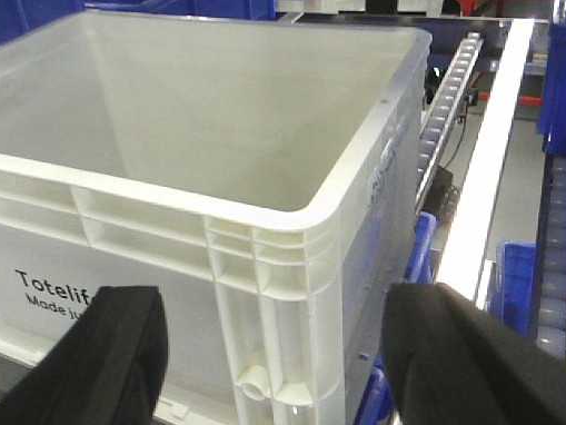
For the log: distance between the surface at 459,26 and the surface at 146,193? Answer: 0.96 metres
For the log: distance between the surface at 211,142 and the surface at 379,191? Answer: 0.29 metres
For the log: distance between the surface at 235,55 and the surface at 43,158? Answer: 0.23 metres
